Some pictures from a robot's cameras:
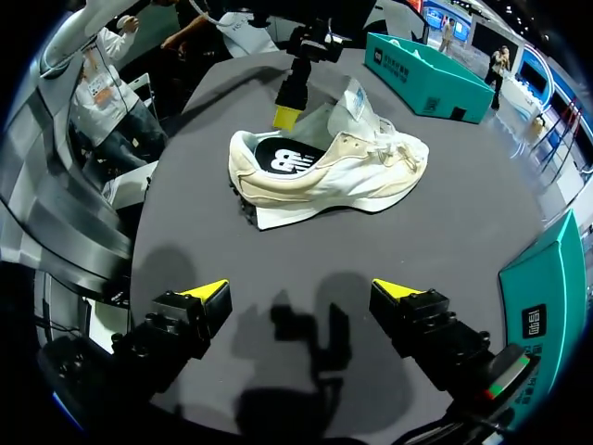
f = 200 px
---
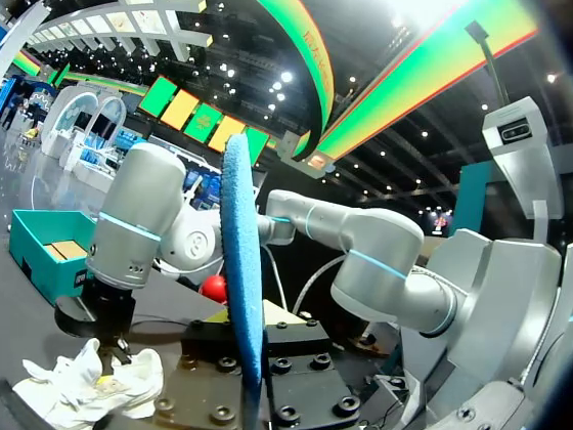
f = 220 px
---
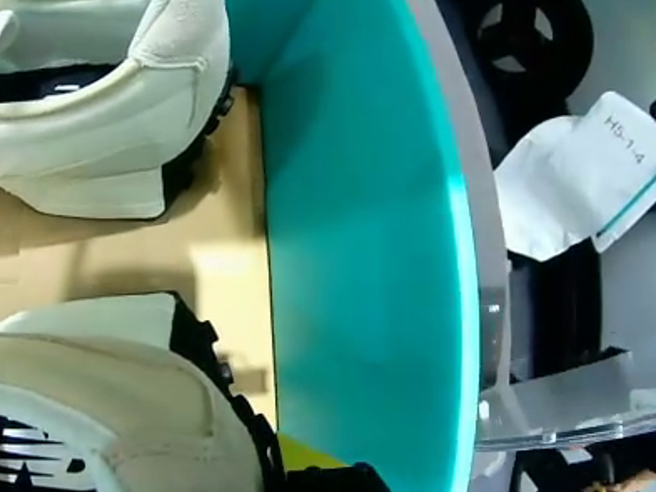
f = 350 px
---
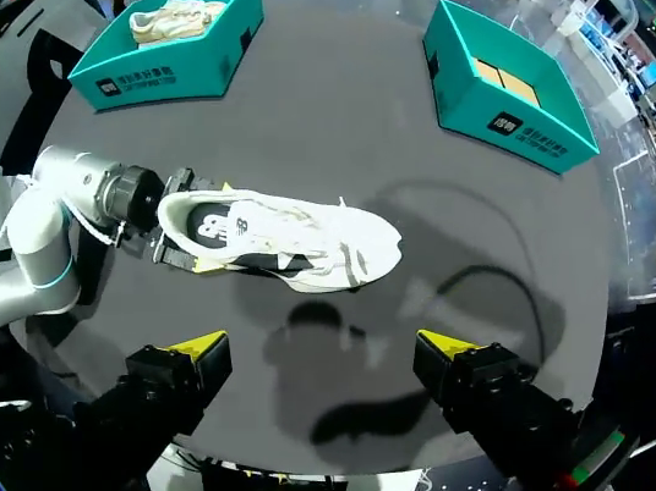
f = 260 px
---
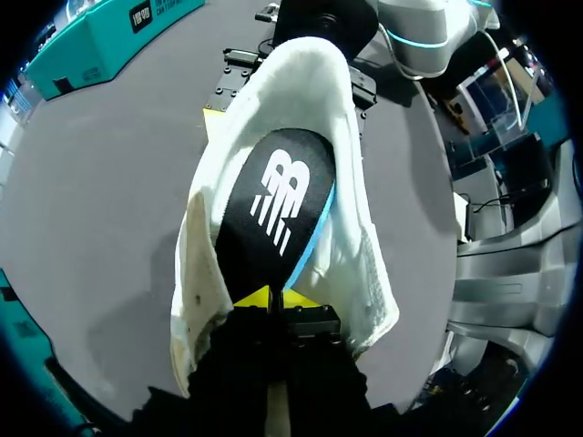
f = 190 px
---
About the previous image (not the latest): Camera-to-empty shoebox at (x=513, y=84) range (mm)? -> ~453mm.
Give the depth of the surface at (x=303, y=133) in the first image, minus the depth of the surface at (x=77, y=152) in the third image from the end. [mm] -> 123mm.
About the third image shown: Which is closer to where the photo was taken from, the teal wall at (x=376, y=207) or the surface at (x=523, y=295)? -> The teal wall at (x=376, y=207).
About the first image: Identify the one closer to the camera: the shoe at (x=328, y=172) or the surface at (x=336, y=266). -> The shoe at (x=328, y=172).
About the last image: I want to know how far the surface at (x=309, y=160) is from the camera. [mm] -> ~107mm.
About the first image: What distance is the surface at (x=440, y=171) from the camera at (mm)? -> ~293mm.
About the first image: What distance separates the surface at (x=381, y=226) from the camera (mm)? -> ~251mm.
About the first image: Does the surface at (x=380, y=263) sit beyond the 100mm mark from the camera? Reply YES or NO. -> YES.
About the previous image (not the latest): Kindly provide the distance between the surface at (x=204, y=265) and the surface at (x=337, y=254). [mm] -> ~165mm.
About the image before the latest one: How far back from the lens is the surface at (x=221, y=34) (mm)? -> ~294mm.
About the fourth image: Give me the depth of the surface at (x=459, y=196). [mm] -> ~386mm.
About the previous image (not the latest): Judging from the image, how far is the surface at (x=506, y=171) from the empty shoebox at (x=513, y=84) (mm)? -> ~320mm.
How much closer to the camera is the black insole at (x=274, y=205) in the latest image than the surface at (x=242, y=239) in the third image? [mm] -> 92mm.
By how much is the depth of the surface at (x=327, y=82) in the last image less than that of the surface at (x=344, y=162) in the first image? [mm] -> 116mm.
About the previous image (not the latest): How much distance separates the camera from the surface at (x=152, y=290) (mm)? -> ~325mm.
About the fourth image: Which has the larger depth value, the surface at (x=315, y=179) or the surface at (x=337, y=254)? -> The surface at (x=315, y=179).
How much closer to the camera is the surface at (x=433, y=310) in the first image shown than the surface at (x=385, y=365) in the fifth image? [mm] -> 100mm.
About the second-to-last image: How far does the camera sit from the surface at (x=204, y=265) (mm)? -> ~295mm.
